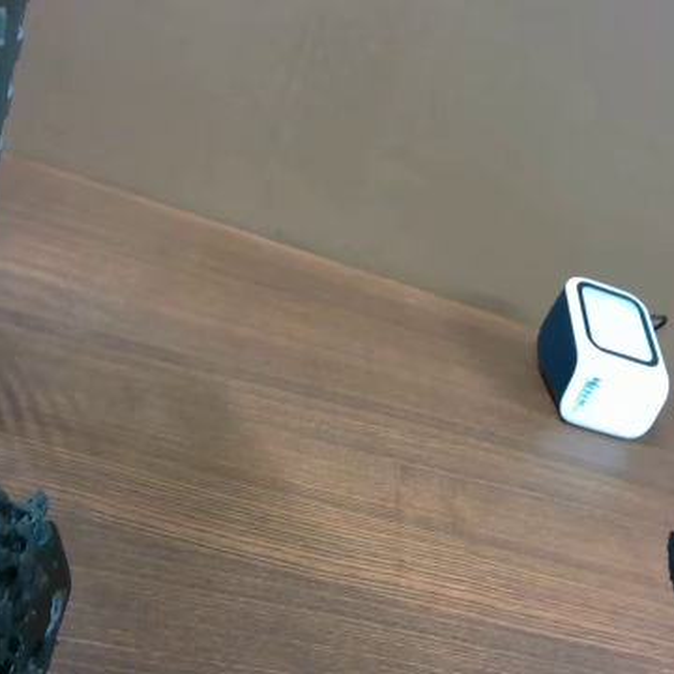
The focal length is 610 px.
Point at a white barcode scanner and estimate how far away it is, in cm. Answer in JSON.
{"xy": [605, 375], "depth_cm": 49.1}
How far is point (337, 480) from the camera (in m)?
0.36
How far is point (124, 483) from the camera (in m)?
0.30
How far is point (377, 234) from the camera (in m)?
0.62
